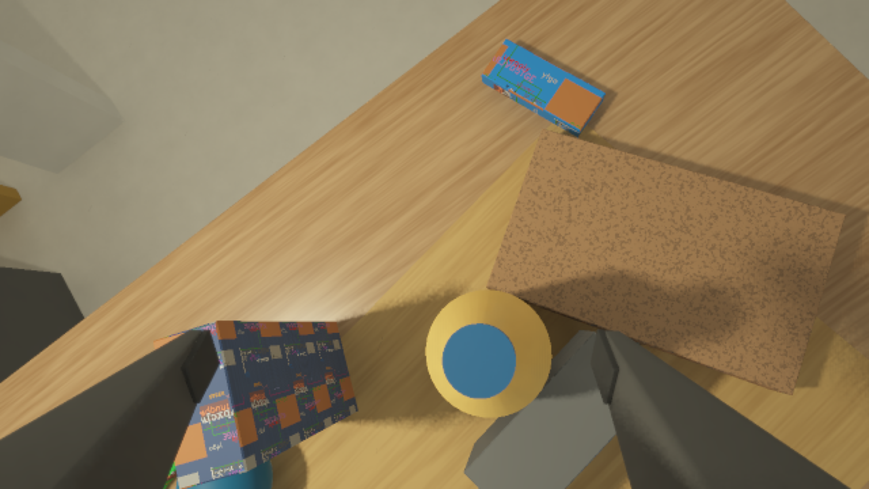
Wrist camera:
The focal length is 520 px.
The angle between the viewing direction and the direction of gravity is 13 degrees.
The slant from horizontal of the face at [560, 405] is 0 degrees.
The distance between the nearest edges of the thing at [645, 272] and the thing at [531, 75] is 13 mm.
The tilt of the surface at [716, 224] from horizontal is 0 degrees.
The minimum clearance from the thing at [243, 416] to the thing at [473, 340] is 89 mm.
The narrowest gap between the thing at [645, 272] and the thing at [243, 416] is 127 mm.
